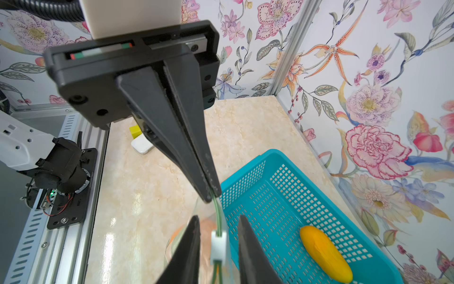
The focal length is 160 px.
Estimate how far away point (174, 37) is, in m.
0.102
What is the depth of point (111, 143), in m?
0.507
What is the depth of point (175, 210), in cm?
42.1
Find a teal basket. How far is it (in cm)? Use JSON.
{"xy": [268, 192], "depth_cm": 48.1}
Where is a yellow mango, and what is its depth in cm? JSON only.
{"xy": [317, 244], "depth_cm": 37.3}
